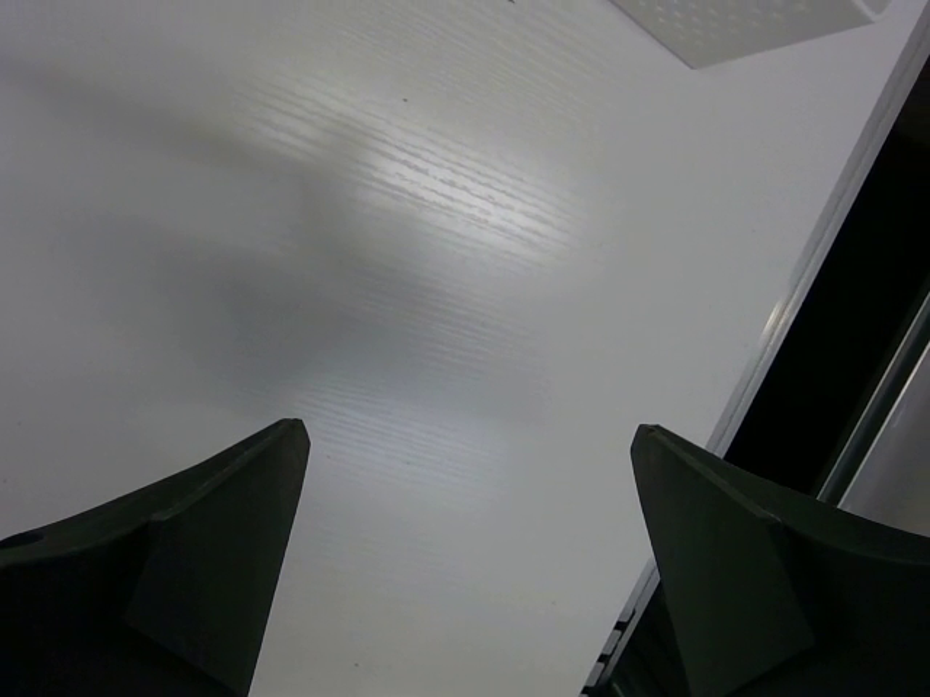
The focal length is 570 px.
Relative to the end effector, the white perforated box at pixel (705, 32) falls on the right.
The range from the camera to the white perforated box at pixel (705, 32) is 0.24 metres.
